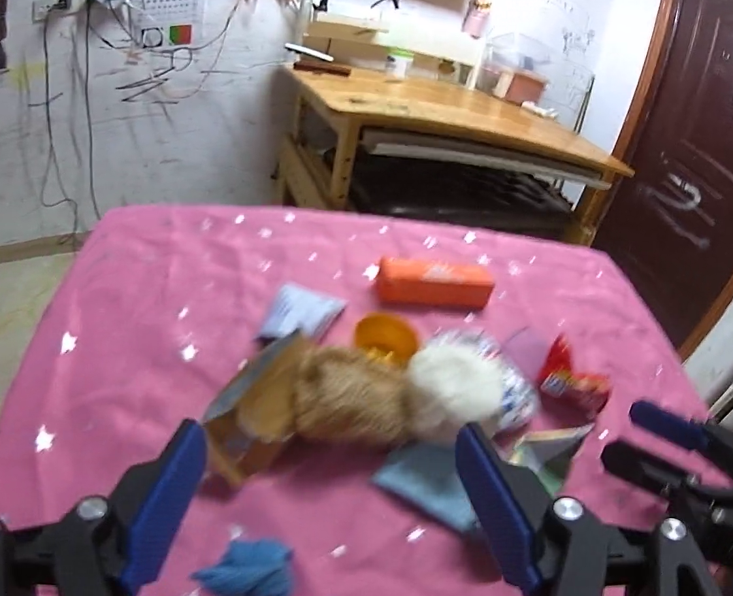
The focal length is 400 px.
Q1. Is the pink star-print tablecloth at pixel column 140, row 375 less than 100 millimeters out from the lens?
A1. Nope

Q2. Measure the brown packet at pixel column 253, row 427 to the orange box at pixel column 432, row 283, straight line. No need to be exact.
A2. It comes to 175 millimeters.

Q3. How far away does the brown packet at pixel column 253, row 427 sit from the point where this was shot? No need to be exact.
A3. It's roughly 170 millimeters from the lens.

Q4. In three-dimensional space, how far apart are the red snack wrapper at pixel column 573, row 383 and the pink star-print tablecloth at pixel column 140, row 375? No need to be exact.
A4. My estimate is 272 millimeters.

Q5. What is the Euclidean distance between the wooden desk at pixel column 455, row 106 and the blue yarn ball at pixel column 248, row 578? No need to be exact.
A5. Best guess: 1152 millimeters.

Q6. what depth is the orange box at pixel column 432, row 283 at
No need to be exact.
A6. That's 296 millimeters.

